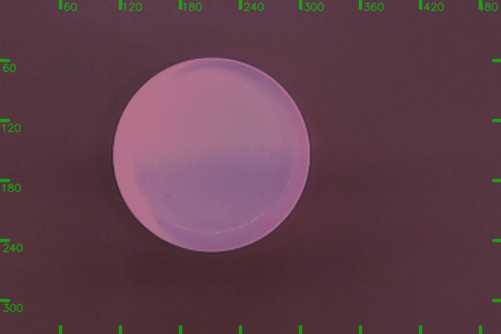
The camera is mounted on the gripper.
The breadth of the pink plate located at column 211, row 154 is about 18.6 centimeters.
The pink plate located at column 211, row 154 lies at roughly 56.5 centimeters from the camera.
